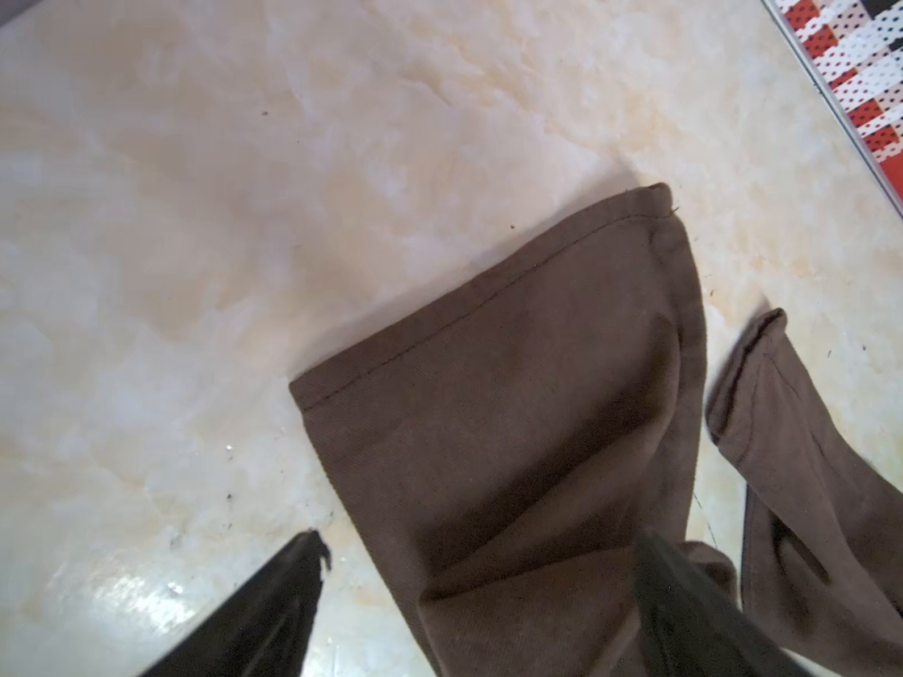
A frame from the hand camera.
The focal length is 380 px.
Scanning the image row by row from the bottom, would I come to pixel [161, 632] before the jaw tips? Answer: yes
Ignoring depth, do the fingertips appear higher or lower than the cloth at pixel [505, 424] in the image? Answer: lower
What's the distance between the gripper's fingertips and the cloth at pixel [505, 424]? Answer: about 95 mm
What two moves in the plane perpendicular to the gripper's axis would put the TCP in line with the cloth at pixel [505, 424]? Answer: right: 15 mm / down: 33 mm
